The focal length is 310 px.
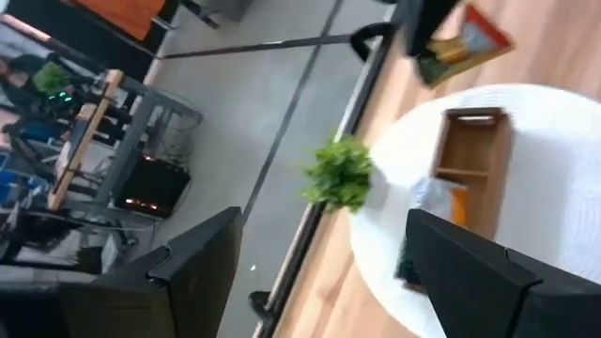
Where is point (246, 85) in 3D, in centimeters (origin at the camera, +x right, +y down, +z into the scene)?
(-51.5, -78.7, 277.3)

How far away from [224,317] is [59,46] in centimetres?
375.6

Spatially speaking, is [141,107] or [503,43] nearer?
[503,43]

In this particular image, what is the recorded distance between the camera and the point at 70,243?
10.345ft

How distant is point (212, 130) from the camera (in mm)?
2889

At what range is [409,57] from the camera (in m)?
0.267

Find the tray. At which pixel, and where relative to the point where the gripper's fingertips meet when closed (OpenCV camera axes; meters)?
(474, 165), offset (0.219, -0.028, 0.293)

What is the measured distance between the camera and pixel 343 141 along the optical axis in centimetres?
41.0

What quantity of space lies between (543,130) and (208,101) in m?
3.149

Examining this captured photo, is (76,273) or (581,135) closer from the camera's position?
(581,135)

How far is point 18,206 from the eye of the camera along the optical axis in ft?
8.163

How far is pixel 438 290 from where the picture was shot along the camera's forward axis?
0.087 metres

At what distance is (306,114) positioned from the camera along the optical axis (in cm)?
211.0

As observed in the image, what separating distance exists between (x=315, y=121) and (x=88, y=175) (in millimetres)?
2395

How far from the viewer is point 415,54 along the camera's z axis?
264 mm

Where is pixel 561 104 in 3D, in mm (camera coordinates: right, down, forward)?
(328, -86, 382)

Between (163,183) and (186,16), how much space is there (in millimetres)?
3270

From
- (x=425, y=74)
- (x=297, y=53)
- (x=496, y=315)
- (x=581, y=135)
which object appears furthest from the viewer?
(x=297, y=53)
